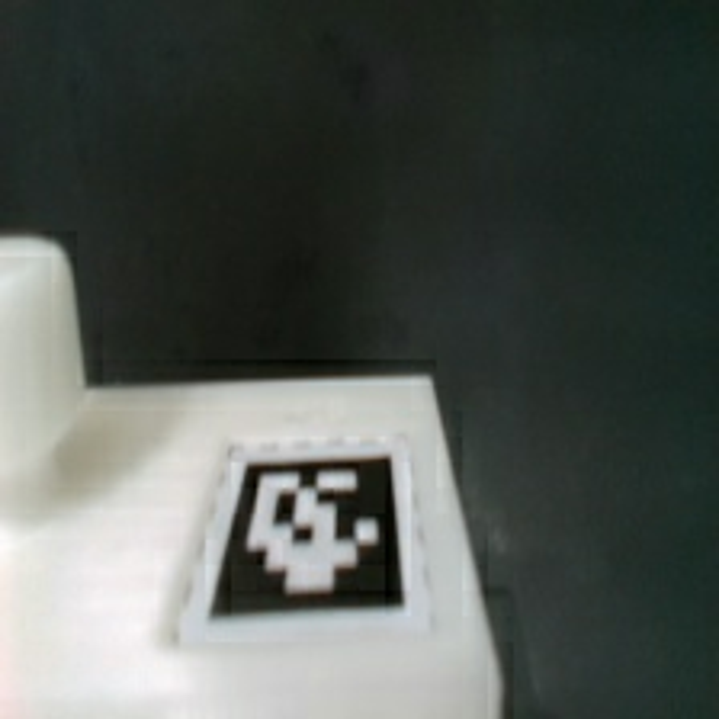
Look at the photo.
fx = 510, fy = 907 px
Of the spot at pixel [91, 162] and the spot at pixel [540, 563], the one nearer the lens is the spot at pixel [91, 162].
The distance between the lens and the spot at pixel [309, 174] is 127 mm.
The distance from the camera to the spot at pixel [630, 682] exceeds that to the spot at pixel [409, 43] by 40 mm.
